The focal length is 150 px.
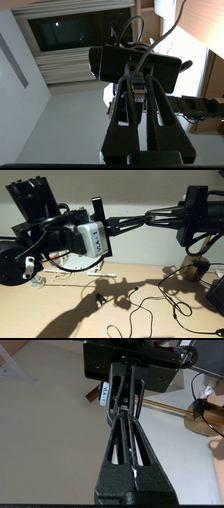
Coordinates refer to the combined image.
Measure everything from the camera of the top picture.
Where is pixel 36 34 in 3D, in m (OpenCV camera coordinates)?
(-1.195, -0.794, 2.522)

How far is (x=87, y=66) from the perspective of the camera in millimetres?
2691

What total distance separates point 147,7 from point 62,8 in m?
1.230

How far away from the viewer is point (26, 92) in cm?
224.1

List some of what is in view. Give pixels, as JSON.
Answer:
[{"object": "black cable", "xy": [160, 39]}]

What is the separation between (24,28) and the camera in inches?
93.93

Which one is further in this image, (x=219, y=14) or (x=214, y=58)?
(x=214, y=58)

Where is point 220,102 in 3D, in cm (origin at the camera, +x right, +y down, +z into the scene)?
(42.9, 7.2, 55.9)

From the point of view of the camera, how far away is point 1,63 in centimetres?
189.7

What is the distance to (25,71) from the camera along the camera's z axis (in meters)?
2.286

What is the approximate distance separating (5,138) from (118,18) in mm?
2175

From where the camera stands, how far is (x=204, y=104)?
0.583 m

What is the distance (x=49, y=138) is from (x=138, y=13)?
2103 mm

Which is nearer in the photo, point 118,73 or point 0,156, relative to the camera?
point 118,73

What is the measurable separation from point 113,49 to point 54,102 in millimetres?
2697

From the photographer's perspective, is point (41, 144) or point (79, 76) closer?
point (41, 144)

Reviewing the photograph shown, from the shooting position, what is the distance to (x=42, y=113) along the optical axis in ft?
8.235

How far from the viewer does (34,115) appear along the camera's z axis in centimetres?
234.5
